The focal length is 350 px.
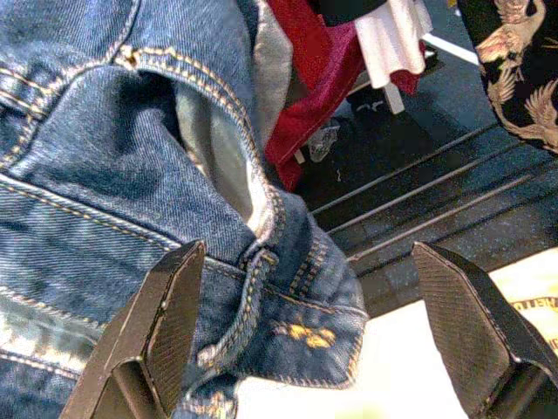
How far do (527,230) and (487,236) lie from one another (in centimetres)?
9.3

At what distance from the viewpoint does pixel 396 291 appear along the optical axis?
0.91 meters

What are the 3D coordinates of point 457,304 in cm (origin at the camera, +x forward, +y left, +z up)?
(8.8, -4.5, -2.5)

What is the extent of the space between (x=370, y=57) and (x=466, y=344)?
768 millimetres

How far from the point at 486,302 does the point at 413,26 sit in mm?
741

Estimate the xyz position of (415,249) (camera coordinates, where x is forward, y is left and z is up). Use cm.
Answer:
(11.8, -4.6, -1.5)

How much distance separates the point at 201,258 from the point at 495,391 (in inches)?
3.09

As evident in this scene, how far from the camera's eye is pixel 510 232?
0.90 m

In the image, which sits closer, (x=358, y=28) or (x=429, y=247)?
(x=429, y=247)

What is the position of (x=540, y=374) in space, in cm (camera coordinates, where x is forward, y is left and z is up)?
(6.7, -5.0, -3.2)

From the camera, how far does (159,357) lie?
7.2cm

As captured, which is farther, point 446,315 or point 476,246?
point 476,246

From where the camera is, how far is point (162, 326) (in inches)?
2.86

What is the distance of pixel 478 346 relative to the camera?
78 mm

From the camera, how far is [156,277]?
89 mm

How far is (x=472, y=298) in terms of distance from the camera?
81 millimetres

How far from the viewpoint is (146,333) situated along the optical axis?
70mm

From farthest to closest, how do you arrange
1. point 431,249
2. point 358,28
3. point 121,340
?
point 358,28
point 431,249
point 121,340

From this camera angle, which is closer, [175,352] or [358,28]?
[175,352]

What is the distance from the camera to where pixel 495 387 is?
0.07 metres

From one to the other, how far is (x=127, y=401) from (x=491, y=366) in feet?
0.24

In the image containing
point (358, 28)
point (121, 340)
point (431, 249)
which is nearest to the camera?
point (121, 340)
